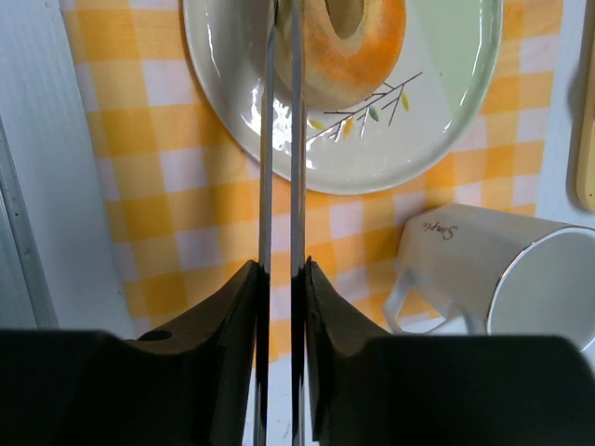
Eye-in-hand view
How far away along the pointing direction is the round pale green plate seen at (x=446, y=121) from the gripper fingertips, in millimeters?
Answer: Roughly 143 millimeters.
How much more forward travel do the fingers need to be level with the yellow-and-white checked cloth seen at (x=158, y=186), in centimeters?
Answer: Roughly 7.8 centimeters.
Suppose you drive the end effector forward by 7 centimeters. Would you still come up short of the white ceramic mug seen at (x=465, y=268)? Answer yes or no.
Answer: no
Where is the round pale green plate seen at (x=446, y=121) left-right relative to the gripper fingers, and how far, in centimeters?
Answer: About 11.2 centimeters to the right, I think.
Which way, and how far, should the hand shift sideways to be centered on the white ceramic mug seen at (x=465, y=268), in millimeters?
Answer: 97 millimeters to the right to line up with the white ceramic mug seen at (x=465, y=268).
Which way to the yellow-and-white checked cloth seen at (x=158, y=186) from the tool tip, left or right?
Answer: Left, I think.
